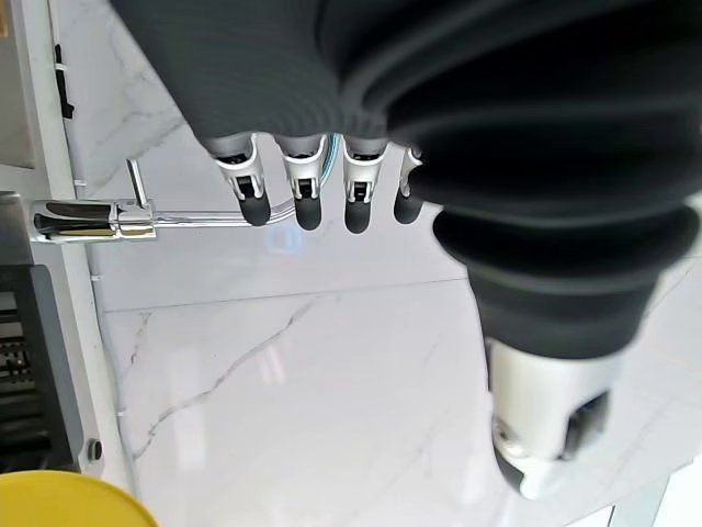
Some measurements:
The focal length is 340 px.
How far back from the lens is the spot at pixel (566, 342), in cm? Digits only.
6.1
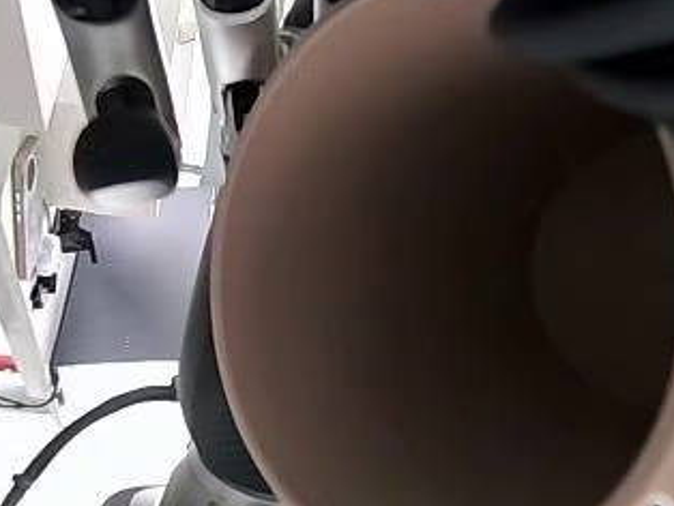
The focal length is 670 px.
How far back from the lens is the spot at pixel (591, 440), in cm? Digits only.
12.7
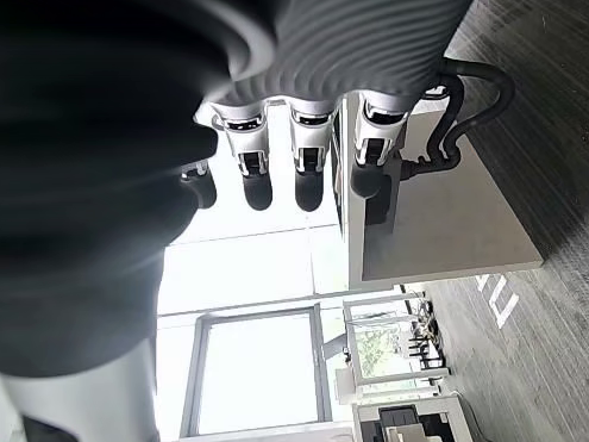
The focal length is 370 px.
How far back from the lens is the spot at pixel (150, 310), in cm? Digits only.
6.6
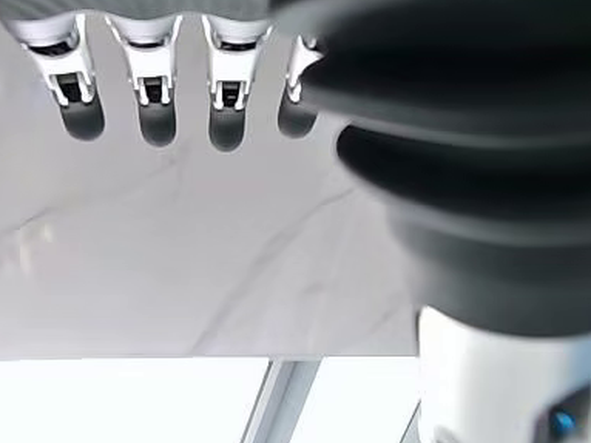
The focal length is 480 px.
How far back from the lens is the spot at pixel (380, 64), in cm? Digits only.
6.1
